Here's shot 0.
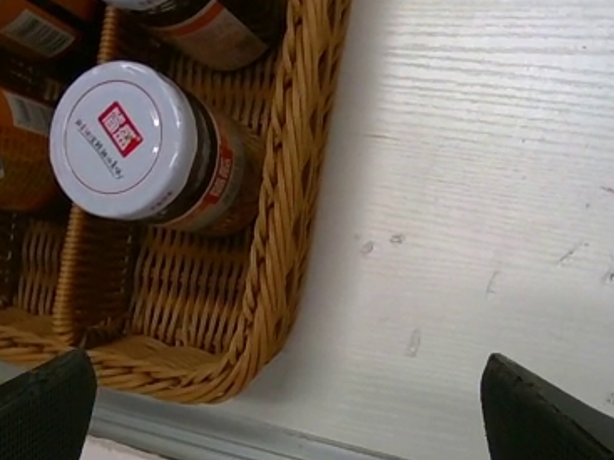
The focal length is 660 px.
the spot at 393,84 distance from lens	33.3 cm
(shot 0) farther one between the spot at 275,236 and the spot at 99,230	the spot at 99,230
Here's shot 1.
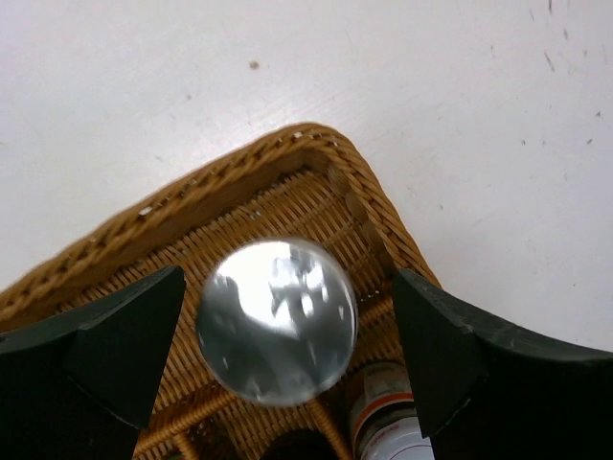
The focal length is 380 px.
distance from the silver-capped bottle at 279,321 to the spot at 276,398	2.8 cm
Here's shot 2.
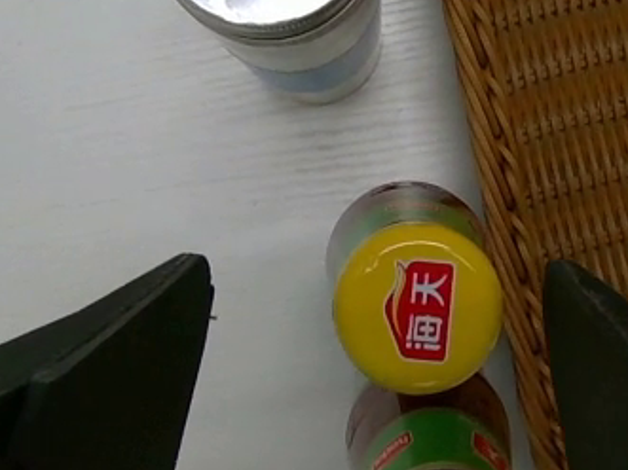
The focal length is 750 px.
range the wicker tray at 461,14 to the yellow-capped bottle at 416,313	14.6 cm
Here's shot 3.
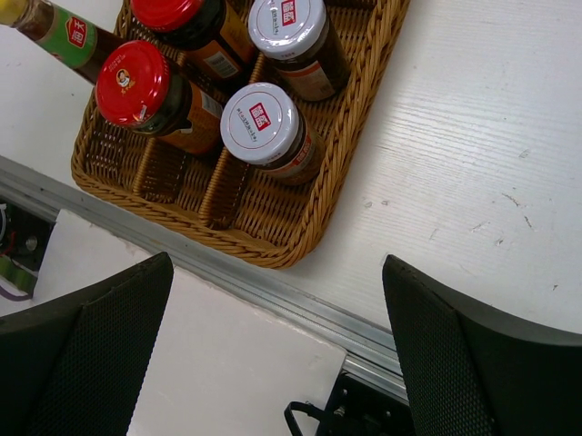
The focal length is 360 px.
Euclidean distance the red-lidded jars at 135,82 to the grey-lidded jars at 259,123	9.5 cm
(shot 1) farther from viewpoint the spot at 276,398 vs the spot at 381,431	the spot at 381,431
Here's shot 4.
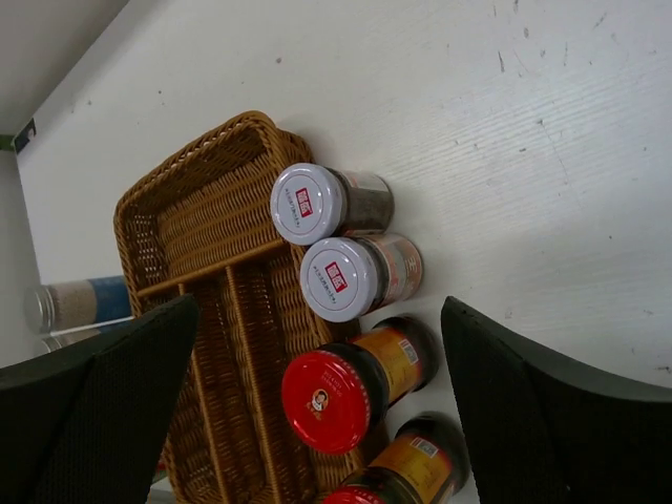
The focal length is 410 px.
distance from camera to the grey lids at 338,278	29.2 cm
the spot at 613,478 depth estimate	6.0 cm
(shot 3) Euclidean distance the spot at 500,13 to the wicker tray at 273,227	28.1 cm
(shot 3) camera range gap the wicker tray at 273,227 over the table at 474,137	5.0 cm
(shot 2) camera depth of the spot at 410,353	15.8 cm
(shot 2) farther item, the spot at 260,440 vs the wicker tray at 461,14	the spot at 260,440
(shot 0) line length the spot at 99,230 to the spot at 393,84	16.2 cm
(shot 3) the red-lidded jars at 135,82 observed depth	25.8 cm
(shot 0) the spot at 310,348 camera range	33.4 cm
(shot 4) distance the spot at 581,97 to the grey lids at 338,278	21.0 cm
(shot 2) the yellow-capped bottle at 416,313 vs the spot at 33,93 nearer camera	the yellow-capped bottle at 416,313
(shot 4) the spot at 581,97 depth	28.2 cm
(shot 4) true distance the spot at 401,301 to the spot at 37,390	32.0 cm
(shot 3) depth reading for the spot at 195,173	39.8 cm
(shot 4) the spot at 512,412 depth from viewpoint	8.9 cm
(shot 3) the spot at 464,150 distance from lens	31.0 cm
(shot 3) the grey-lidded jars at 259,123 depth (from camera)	26.4 cm
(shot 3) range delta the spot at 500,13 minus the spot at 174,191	-8.8 cm
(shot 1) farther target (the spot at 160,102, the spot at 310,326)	the spot at 160,102
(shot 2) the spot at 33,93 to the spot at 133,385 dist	26.3 cm
